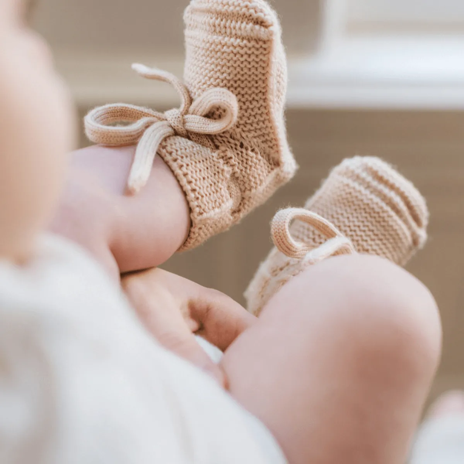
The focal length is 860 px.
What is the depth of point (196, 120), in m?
0.359
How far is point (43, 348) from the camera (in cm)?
23.5
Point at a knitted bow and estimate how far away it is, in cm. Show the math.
Location: (158, 122)
Opposite edges: (92, 141), (236, 99)
Size in the image = √((236 − 92)² + (141 − 99)²) = 150 px
Real size ≈ 6.2 cm
Distance from the camera = focal length × real size / size in the image = 860 × 6.2 / 150 = 35.5 cm
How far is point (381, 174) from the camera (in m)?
0.396
